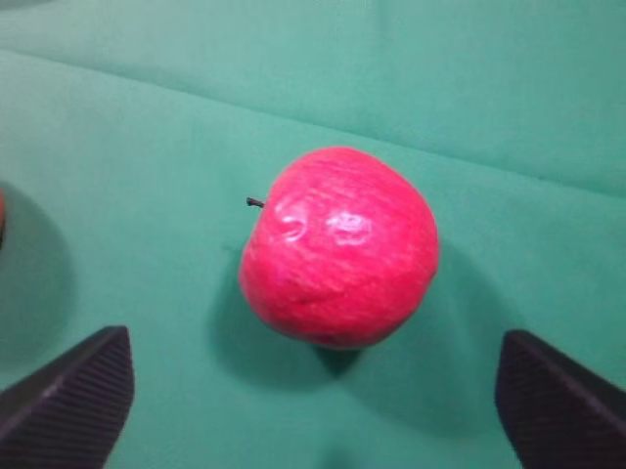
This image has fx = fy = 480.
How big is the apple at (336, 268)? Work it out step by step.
Real size ≈ 7.1 cm
Edges: (310, 341), (377, 158)
Size in the image = √((377 − 310)² + (341 − 158)²) = 195 px
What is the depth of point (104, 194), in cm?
23.4
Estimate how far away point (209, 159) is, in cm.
23.6
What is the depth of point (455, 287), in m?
0.232
